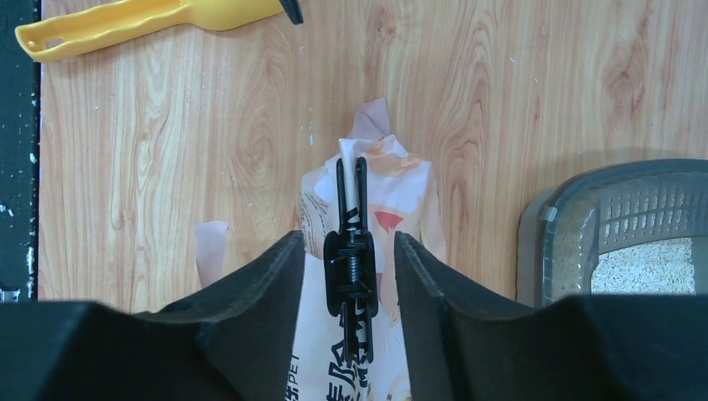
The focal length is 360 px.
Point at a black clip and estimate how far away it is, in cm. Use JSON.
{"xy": [350, 263], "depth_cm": 15.8}
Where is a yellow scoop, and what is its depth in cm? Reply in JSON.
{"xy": [69, 35], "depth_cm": 25.9}
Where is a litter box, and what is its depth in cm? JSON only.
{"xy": [633, 205], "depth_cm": 31.1}
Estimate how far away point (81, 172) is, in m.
0.28
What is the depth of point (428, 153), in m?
0.35
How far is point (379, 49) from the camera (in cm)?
33.1
